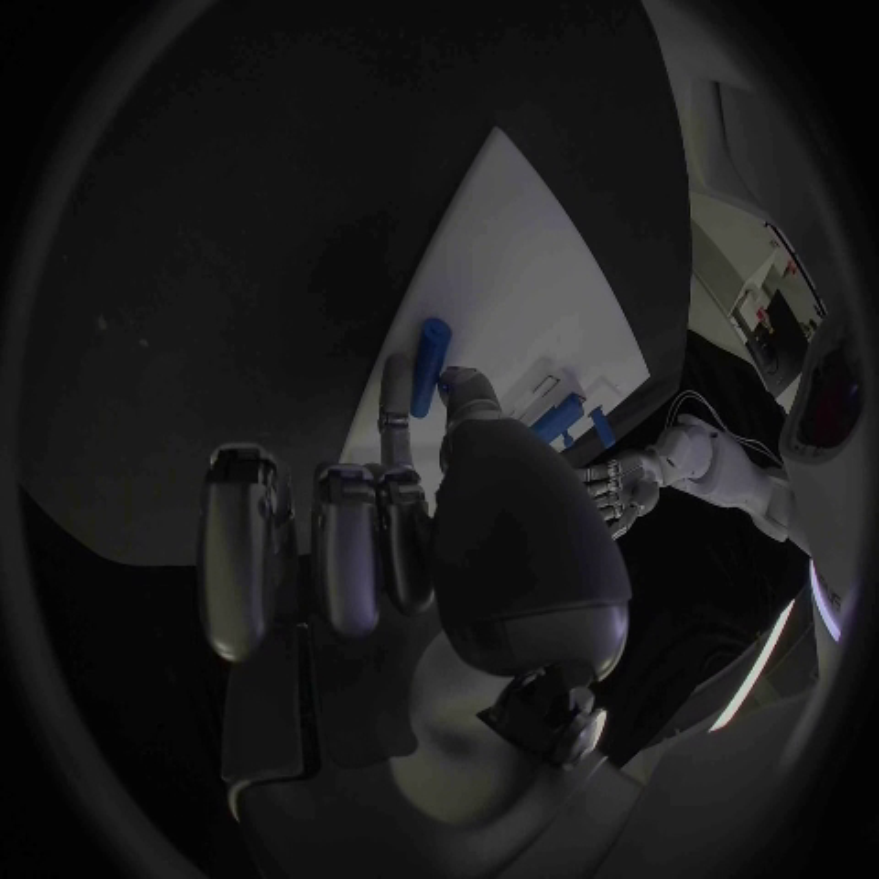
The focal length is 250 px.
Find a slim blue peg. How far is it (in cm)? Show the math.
Location: (431, 361)
Opposite edges: (419, 418), (438, 320)
Span in pixels = √((438 − 419)² + (418 − 320)²) = 100 px
Physical span ≈ 5.0 cm
Depth = focal length × physical span / span in pixels = 250 × 5.0 / 100 = 12.5 cm
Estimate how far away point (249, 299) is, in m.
0.081
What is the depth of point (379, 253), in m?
0.088
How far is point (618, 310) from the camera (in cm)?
15.1
